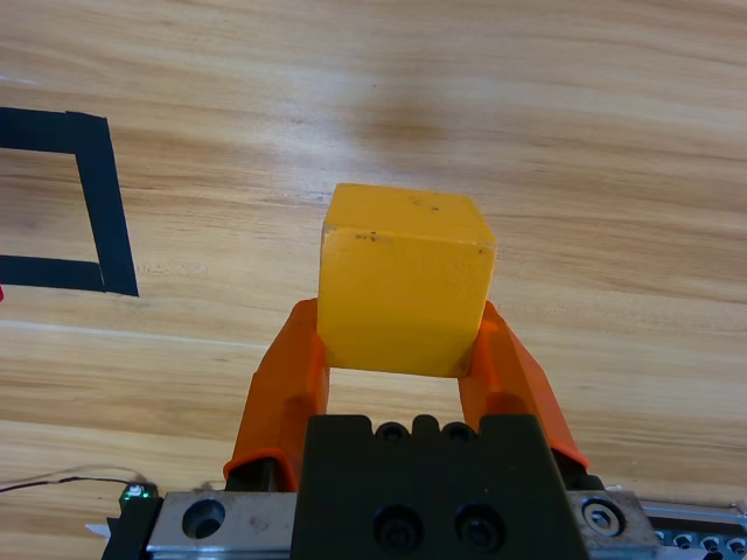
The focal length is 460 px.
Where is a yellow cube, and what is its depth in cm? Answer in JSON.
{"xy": [409, 256], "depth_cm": 11.2}
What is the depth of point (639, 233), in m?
0.242
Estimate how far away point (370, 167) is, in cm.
22.8
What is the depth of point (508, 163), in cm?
22.5
